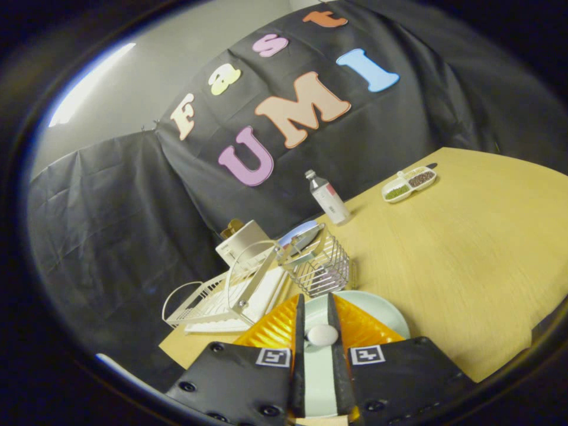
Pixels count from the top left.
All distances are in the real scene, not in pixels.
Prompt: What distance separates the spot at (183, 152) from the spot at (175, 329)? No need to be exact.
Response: Looks like 46 inches.

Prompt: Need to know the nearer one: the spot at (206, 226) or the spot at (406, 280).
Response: The spot at (406, 280), by the look of it.

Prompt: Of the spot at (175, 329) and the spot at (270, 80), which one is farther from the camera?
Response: Farther: the spot at (270, 80)

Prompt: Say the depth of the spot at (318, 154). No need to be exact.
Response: Depth: 33 inches.

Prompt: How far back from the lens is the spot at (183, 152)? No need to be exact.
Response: I'd say 45 inches.

